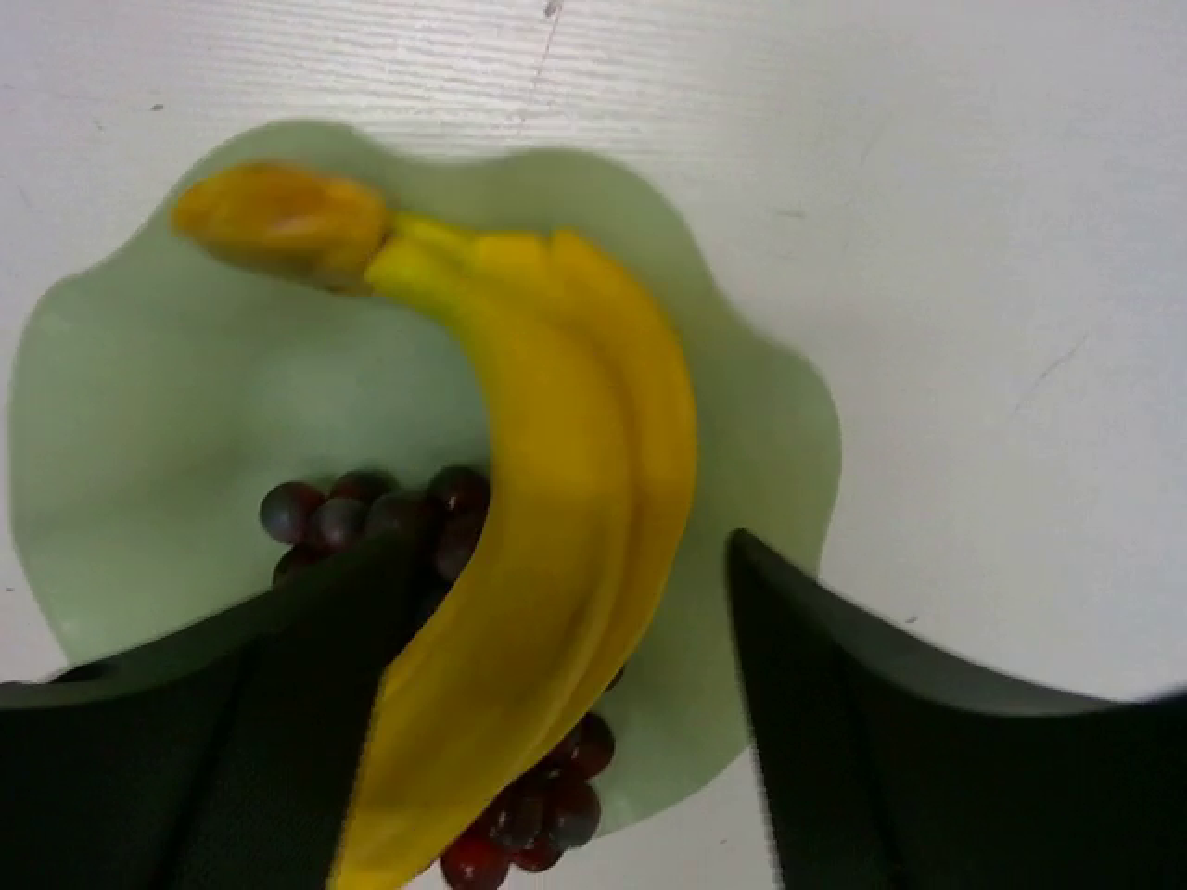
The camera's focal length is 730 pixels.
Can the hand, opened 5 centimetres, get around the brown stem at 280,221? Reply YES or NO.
YES
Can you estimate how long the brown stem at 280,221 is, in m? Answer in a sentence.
Lengthwise, the brown stem at 280,221 comes in at around 0.050 metres.
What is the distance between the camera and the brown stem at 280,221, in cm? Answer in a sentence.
The brown stem at 280,221 sits 17.9 centimetres from the camera.
